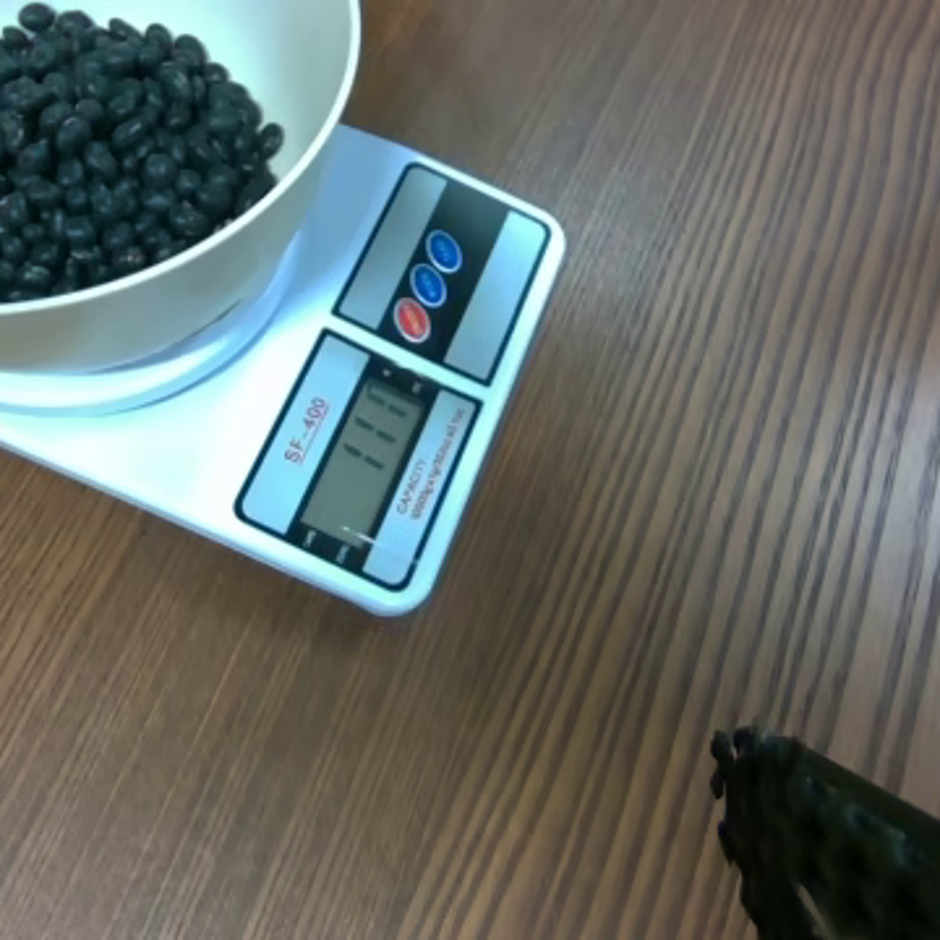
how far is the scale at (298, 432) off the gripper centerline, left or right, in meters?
0.015 m left.
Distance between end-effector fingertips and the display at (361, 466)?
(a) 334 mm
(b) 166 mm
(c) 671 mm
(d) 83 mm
b
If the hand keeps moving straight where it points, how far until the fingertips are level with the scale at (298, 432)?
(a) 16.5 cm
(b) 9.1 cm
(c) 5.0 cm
a
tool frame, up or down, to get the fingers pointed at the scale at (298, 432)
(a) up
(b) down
b
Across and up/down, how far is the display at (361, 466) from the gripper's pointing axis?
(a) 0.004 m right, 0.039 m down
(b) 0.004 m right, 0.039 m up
a
